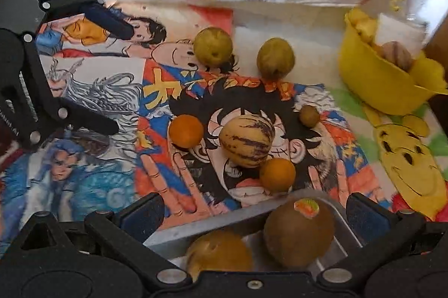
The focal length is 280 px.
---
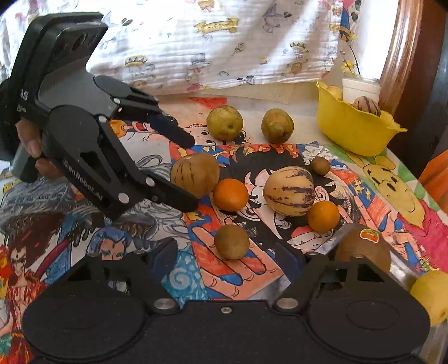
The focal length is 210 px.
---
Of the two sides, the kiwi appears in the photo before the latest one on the right.
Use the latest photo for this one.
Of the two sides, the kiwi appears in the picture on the right.
